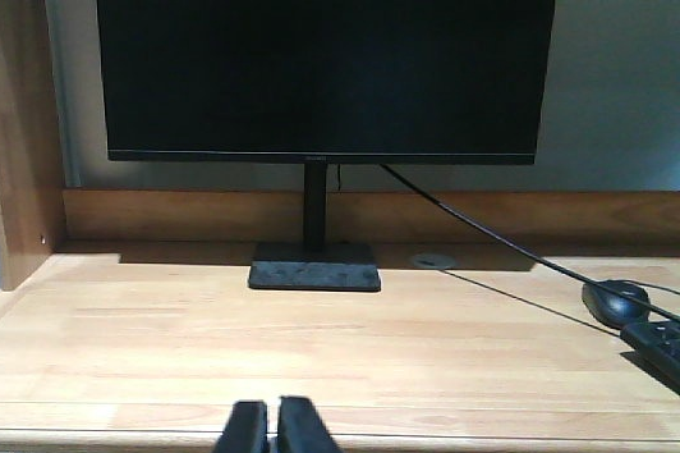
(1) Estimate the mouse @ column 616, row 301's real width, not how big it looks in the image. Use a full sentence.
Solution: The true width of the mouse @ column 616, row 301 is 2.6 in.
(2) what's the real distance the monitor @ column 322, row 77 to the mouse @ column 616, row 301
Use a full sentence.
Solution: distance from the monitor @ column 322, row 77 to the mouse @ column 616, row 301 is roughly 16.8 in
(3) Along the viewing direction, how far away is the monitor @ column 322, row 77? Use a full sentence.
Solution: The scene depth at the monitor @ column 322, row 77 is 30.5 in.
